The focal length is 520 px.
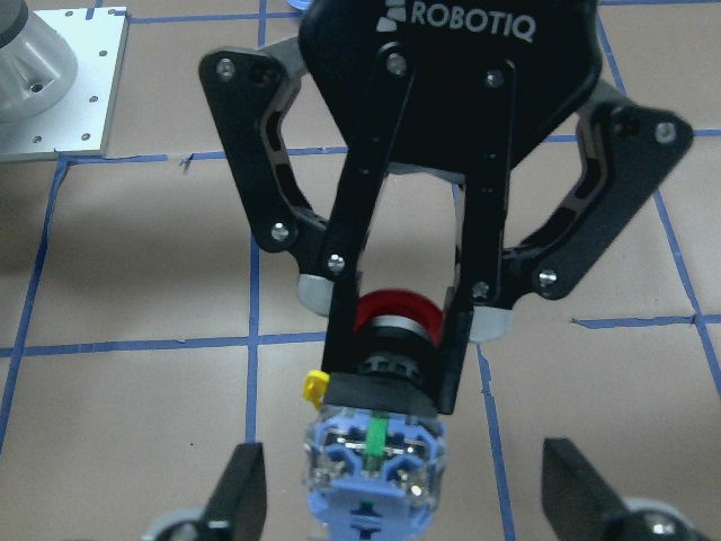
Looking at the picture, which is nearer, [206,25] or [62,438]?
[62,438]

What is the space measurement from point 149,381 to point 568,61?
1.673 feet

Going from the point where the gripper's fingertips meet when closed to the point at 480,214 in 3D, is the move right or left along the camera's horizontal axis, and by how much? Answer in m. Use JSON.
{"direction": "right", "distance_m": 0.027}

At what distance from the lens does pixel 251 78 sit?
0.168 m

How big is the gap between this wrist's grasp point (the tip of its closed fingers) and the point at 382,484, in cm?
2.6

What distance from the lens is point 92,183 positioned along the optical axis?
641mm

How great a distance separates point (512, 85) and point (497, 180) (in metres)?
0.029

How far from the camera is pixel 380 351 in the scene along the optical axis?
0.670ft

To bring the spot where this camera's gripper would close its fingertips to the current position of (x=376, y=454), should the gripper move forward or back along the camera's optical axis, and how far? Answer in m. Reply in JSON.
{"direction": "forward", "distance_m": 0.021}

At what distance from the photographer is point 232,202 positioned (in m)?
0.629

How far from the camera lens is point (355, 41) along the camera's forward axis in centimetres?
16.0

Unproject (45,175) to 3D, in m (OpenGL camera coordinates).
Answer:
(-0.392, 0.118, -0.645)

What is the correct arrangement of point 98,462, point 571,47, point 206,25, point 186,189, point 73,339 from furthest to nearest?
point 206,25 → point 186,189 → point 73,339 → point 98,462 → point 571,47

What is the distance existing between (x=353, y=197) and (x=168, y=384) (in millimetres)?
439

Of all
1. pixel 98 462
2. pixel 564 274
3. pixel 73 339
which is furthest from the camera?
pixel 73 339

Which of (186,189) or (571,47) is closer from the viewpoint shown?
(571,47)

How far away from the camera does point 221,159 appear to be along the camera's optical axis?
0.655 m

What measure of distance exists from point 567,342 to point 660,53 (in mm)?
458

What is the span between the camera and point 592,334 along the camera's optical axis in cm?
56.0

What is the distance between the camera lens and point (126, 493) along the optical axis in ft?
1.633

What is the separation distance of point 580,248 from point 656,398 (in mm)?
439

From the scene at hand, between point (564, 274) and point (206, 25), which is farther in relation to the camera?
point (206, 25)

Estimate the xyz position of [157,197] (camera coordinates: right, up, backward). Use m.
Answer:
(-0.248, 0.088, -0.632)

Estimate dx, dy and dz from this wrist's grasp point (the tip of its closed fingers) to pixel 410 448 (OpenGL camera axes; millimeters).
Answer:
(5, -4, -22)

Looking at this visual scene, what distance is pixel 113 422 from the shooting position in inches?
20.66

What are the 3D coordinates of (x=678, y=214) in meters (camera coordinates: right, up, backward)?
(0.375, 0.066, -0.620)

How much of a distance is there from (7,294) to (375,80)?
58.6 centimetres
